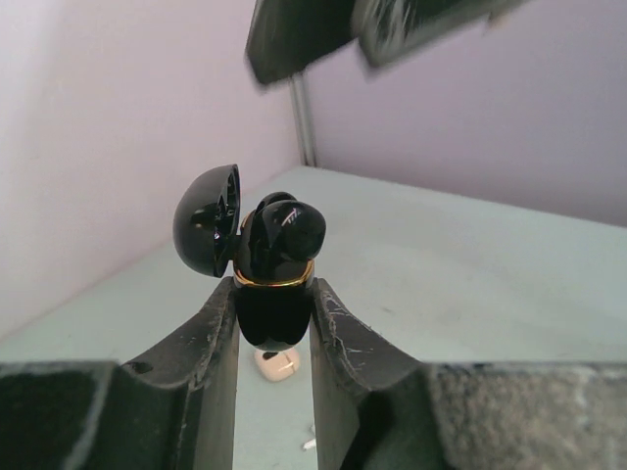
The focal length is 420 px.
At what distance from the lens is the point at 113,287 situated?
671 mm

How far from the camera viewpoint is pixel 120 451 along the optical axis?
0.131 ft

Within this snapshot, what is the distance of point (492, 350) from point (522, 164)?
0.38 meters

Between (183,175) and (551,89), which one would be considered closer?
(551,89)

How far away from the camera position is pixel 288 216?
4.13 inches

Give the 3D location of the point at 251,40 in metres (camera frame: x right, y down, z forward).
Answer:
(-0.019, -0.058, 0.124)

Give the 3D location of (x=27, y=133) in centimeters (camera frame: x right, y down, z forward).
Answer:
(-39.9, -14.2, 55.9)

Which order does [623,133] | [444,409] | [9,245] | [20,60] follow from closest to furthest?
1. [444,409]
2. [20,60]
3. [9,245]
4. [623,133]

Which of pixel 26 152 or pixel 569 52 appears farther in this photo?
pixel 569 52

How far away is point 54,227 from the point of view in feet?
2.02

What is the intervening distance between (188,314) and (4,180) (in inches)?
12.39

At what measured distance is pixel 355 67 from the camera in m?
0.82

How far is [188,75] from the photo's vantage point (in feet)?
2.38

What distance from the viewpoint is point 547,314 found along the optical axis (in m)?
0.50

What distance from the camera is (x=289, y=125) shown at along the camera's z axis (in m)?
0.95

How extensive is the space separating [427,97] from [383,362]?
758 mm

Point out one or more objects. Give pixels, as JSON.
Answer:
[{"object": "shiny gold metallic band", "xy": [272, 281]}]

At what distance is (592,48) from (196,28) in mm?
599
